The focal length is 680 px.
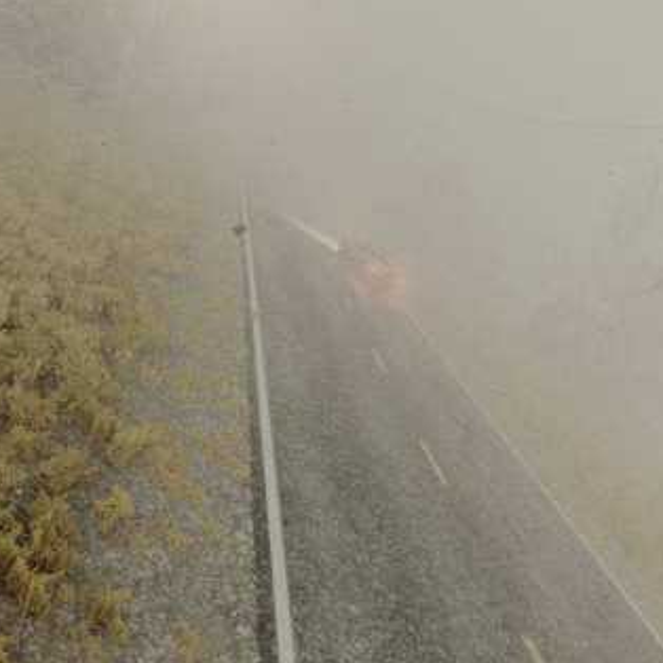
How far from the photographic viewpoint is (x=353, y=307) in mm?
22458

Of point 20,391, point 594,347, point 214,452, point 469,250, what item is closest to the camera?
point 20,391

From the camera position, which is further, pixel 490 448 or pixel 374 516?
pixel 490 448

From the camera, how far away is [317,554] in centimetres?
872

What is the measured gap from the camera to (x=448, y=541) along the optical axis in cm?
1091

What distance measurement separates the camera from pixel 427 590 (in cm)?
932

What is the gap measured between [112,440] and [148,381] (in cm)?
257

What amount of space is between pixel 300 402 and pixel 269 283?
7.44 meters

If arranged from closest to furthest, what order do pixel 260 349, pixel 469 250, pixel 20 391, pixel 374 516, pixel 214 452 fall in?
pixel 20 391
pixel 214 452
pixel 374 516
pixel 260 349
pixel 469 250

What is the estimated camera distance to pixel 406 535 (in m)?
10.3

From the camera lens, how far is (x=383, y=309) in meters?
25.0

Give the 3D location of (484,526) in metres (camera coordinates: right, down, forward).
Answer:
(2.47, 3.20, 12.21)

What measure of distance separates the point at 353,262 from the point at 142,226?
45.8 feet

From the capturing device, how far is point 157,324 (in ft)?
37.9

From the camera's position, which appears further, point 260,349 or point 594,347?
point 594,347

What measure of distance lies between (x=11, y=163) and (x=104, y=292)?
6969 millimetres

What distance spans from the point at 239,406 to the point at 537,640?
528 centimetres

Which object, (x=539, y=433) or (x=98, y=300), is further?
(x=539, y=433)

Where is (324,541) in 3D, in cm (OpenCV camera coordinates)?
(-15, 264, 904)

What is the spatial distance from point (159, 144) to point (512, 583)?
26.9 meters
